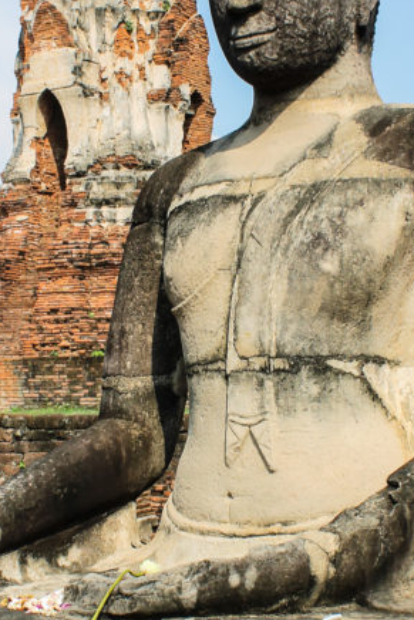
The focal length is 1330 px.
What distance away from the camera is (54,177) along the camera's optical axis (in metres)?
27.2

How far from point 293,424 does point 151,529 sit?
122 cm

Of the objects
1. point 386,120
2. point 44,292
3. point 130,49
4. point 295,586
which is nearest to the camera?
point 295,586

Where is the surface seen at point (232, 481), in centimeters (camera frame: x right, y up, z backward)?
(7, -45, -344)

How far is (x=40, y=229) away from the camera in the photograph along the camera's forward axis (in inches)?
834

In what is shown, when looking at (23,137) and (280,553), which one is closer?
(280,553)

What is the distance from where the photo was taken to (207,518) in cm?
350

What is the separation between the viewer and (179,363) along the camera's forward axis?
408 cm

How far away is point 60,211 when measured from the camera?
25.5 meters

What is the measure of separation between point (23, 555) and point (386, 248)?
133cm

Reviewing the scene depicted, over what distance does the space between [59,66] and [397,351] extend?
78.4 ft

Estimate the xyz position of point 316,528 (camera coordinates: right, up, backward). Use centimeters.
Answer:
(26, -53, -319)

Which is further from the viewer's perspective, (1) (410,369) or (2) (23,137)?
(2) (23,137)

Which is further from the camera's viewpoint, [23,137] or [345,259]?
[23,137]

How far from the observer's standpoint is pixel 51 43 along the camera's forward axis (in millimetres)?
26739

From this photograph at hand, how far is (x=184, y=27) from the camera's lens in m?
26.5

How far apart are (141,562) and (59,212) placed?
2197 cm

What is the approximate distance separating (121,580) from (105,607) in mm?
99

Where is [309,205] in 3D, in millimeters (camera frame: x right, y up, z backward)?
(264, 269, -3417)

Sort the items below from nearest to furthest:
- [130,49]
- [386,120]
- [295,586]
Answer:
1. [295,586]
2. [386,120]
3. [130,49]

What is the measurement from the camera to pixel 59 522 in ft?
12.4

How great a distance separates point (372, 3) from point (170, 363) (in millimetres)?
1221

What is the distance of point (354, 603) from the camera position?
3055mm
